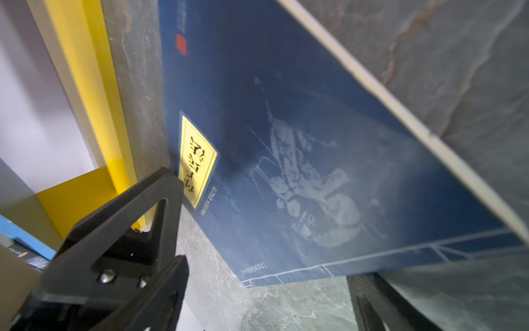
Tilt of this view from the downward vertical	49°
